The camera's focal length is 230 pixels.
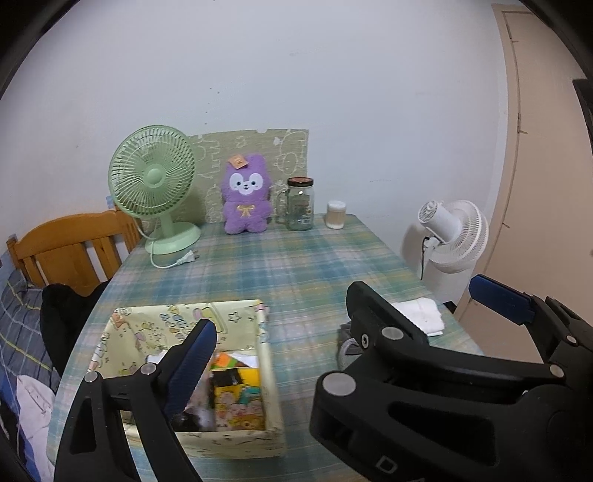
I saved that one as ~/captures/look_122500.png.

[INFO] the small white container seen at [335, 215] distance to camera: 0.646 m
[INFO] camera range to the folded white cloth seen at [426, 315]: 0.325 m
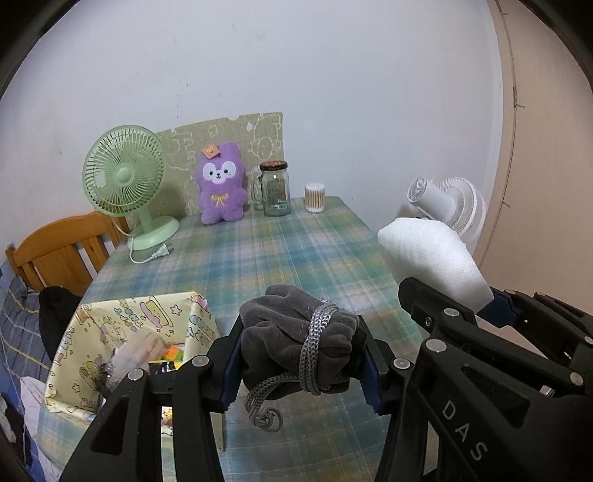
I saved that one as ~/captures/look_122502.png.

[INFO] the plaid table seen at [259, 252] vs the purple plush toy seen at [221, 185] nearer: The plaid table
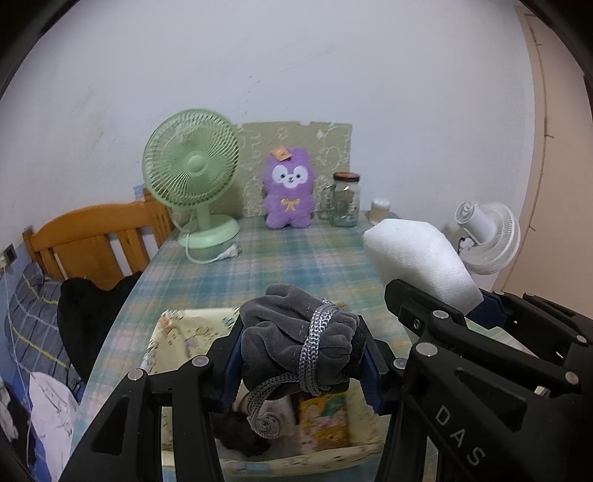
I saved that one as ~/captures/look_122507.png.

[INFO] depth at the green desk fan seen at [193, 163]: 0.385 m
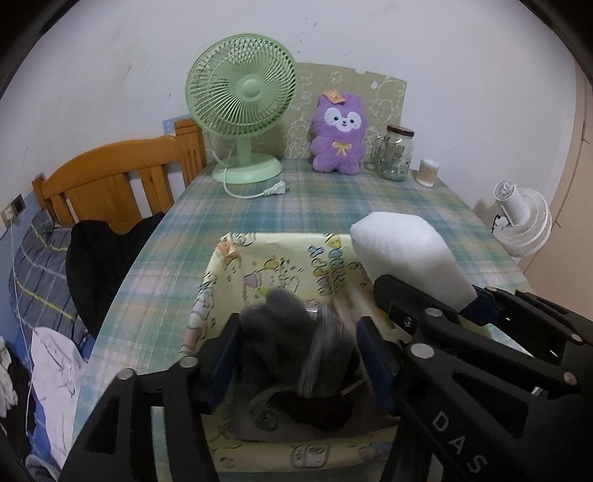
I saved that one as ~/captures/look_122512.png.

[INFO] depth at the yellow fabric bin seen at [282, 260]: 0.187 m
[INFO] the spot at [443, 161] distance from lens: 0.604 m
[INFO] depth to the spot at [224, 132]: 0.365 m
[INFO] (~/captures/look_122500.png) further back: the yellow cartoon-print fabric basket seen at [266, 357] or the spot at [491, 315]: The spot at [491, 315]
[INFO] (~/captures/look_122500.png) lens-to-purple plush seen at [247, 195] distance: 0.584 m
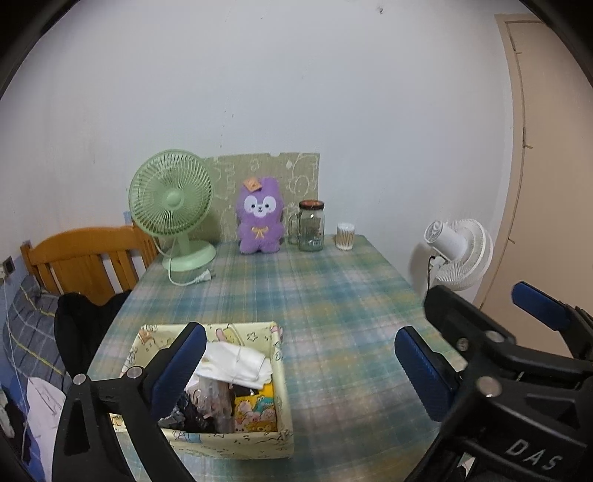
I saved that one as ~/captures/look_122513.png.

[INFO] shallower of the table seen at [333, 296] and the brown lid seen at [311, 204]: The table
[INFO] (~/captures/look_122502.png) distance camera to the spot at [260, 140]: 0.598 m
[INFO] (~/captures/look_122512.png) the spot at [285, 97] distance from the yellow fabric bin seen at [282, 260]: 0.361 m
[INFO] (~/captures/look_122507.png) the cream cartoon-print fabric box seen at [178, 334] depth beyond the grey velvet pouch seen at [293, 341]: 0.128 m
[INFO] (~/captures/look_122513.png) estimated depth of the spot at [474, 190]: 0.813 m
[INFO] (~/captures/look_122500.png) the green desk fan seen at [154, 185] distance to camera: 0.406 m
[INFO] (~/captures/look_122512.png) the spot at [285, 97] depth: 0.363 m
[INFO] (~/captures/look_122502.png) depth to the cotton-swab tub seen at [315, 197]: 0.607 m
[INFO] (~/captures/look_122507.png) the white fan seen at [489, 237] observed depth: 0.604 m
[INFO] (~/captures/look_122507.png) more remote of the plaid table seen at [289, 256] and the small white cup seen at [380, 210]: The small white cup
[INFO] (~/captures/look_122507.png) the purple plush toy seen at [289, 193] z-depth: 0.569 m
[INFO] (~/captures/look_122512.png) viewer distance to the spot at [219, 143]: 0.562 m
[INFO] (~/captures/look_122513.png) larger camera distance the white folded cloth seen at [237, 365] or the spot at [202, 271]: The spot at [202, 271]
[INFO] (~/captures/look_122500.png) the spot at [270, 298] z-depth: 0.403 m
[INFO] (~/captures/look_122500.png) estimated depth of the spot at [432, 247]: 0.740 m
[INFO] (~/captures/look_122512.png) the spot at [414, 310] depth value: 0.089 m
